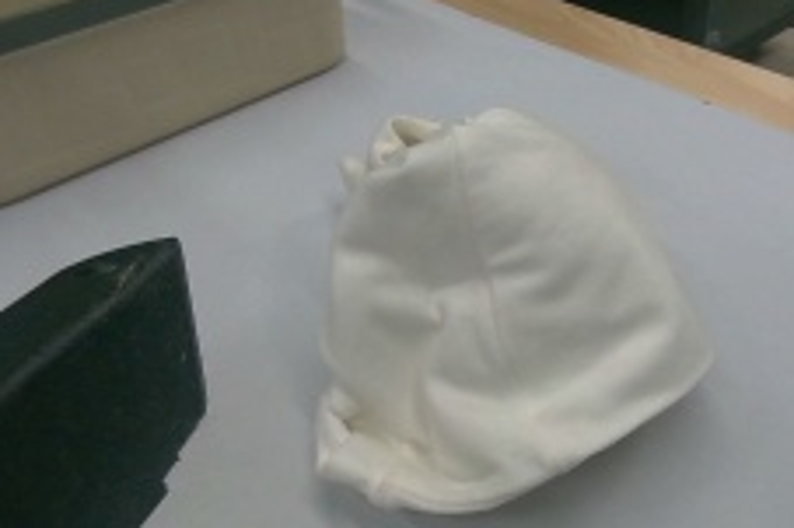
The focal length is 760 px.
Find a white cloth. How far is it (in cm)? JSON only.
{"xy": [515, 340], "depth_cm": 23.9}
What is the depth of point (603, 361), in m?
0.24
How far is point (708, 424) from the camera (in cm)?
27.6
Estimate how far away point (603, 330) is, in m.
0.24
